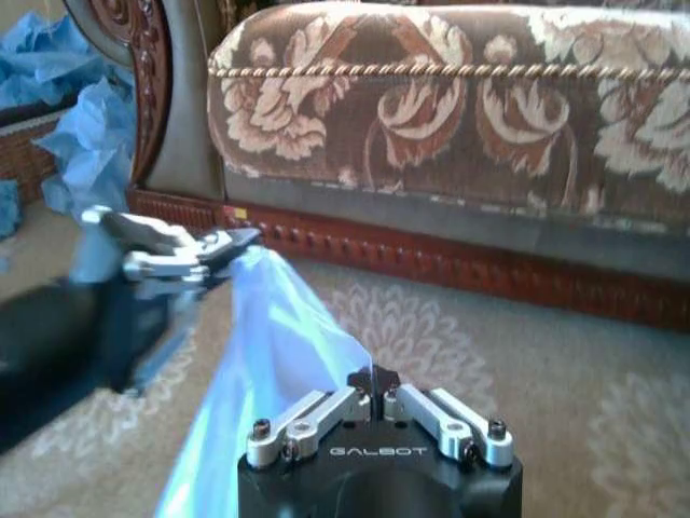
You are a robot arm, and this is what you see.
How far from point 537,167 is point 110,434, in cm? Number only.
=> 79.5
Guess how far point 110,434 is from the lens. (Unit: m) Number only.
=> 0.616
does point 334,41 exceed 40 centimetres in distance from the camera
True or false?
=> true
